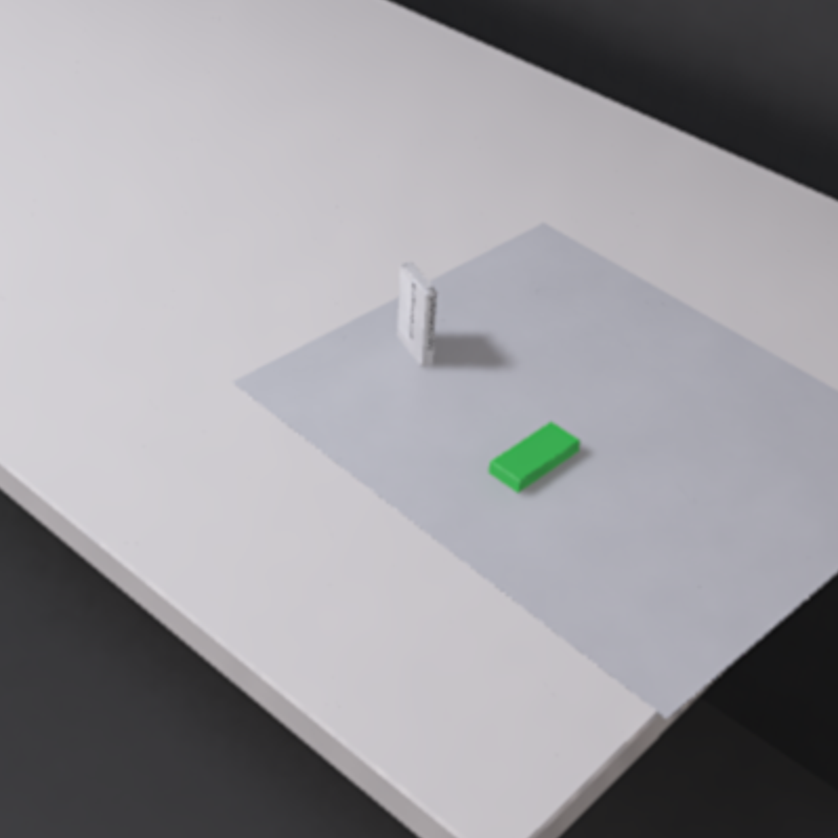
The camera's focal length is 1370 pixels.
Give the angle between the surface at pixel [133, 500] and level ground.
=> 0°
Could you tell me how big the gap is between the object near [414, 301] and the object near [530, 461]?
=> 10 centimetres
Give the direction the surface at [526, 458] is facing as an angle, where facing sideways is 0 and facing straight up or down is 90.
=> 89°
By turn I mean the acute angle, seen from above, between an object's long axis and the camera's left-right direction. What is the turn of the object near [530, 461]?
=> 45°
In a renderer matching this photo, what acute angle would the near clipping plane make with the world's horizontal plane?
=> 50°
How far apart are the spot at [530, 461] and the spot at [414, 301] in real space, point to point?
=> 14 centimetres
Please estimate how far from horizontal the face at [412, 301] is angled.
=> 90°
